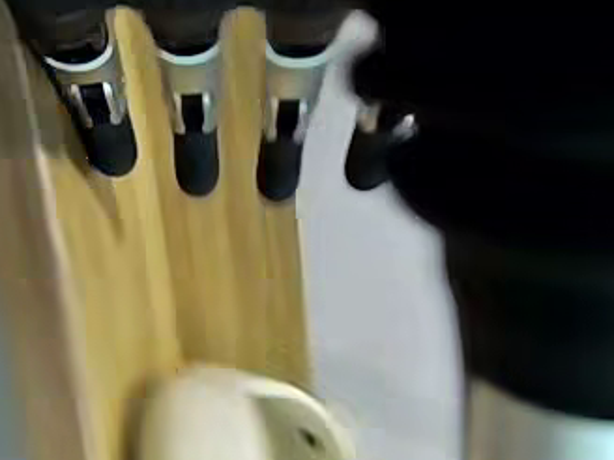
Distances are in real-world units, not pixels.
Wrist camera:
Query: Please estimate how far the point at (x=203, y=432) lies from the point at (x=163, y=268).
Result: Somewhere around 0.059 m.
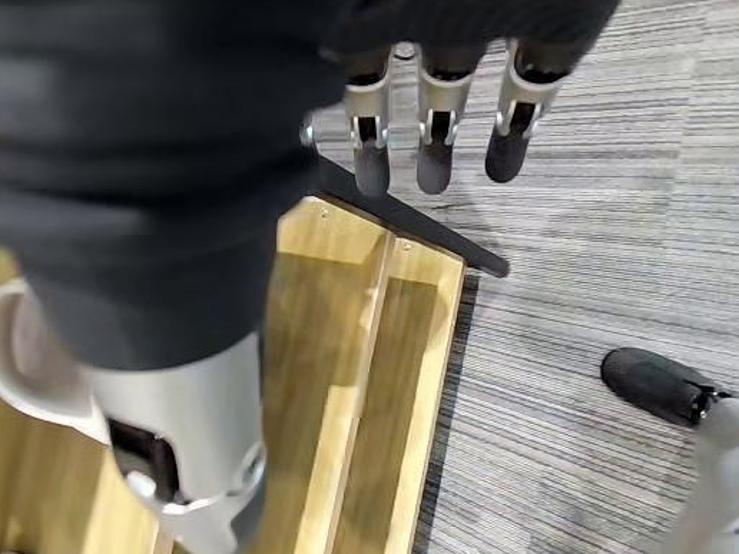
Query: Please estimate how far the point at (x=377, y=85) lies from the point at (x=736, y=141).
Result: Somewhere around 0.603 m.
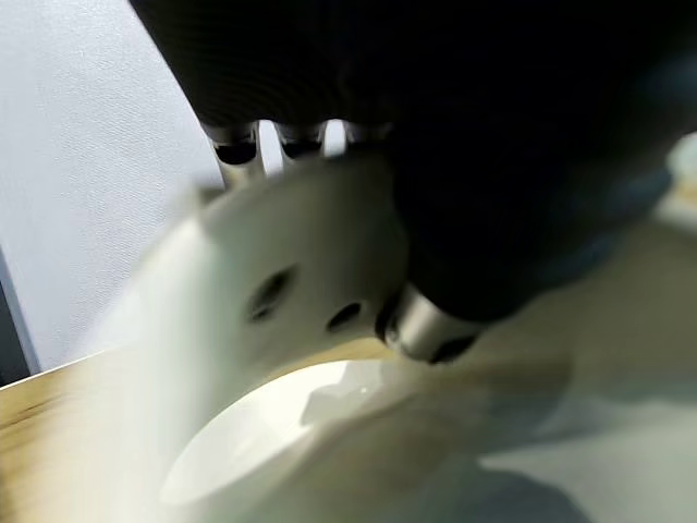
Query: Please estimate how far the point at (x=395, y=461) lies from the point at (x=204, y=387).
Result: Somewhere around 0.069 m.
